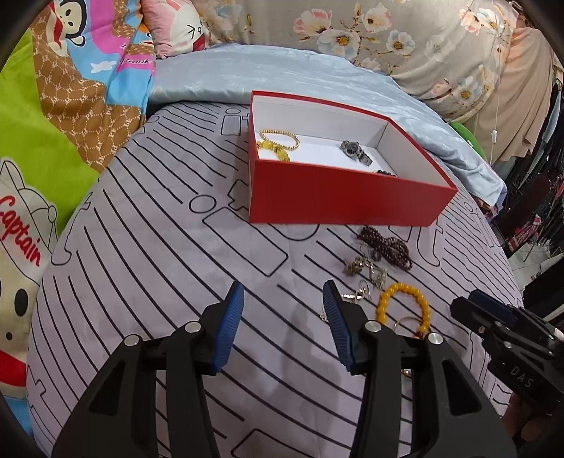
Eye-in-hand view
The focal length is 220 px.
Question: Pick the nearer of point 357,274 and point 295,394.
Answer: Point 295,394

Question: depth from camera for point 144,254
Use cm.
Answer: Approx. 14.8 cm

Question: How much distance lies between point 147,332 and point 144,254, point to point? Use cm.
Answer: Approx. 6.3 cm

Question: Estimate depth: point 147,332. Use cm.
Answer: Approx. 11.4 cm

